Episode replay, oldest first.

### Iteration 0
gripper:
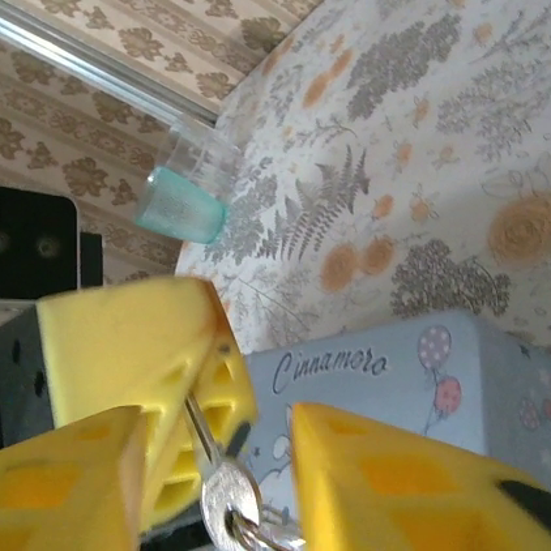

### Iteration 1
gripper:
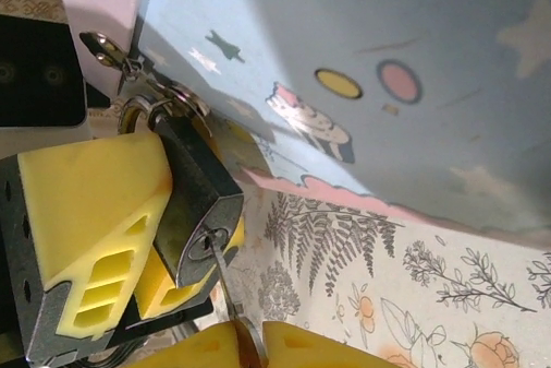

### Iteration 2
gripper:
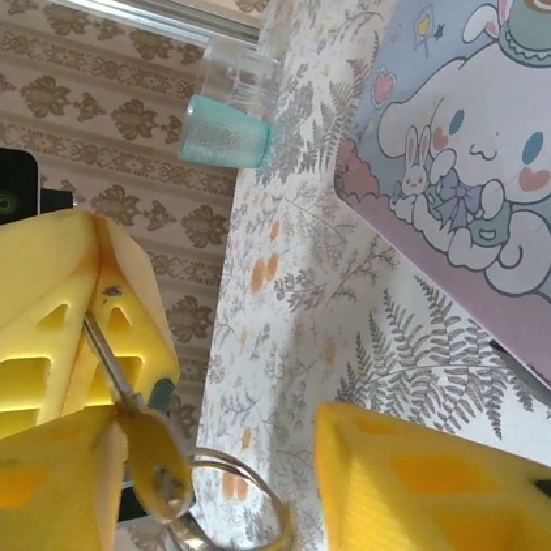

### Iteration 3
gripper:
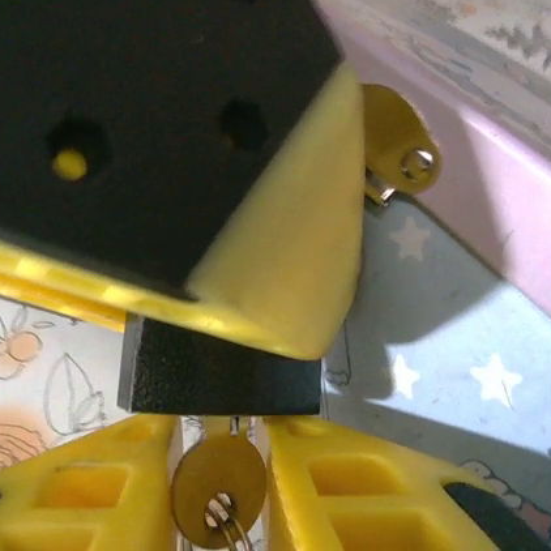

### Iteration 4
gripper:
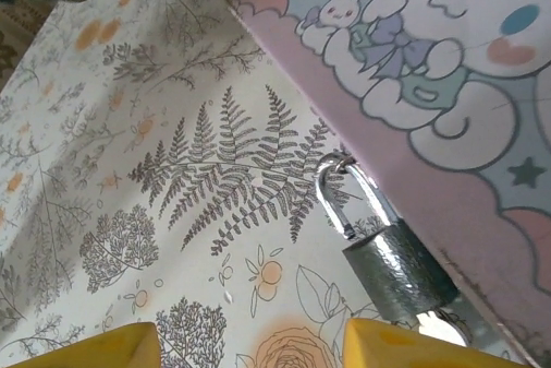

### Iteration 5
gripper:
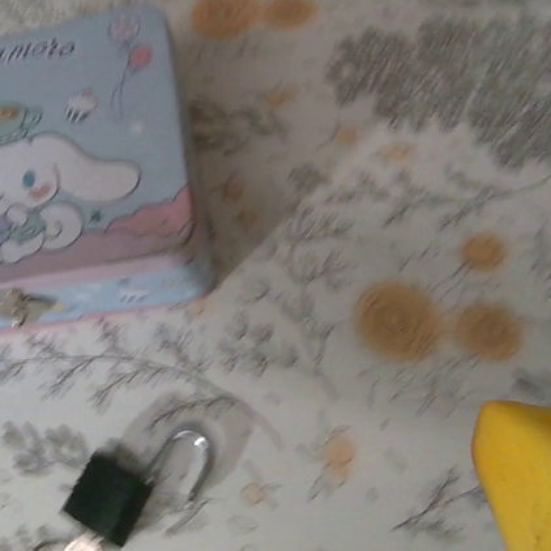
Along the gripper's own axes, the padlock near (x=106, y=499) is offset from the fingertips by 4.7cm left, 12.4cm down and 8.2cm forward.
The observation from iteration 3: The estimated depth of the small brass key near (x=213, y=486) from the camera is 7.3cm.
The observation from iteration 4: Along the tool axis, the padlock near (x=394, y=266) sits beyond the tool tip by 3.8cm.
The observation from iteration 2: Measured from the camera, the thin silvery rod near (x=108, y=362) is 9.7cm away.
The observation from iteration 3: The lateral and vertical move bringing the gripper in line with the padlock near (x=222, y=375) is 0.0cm right and 2.4cm up.
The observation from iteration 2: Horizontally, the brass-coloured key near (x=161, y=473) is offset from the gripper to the left.
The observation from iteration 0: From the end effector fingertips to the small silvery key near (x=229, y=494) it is 3.3cm.
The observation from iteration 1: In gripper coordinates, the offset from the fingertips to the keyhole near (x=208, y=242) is 1.0cm left, 1.6cm up and 1.7cm forward.
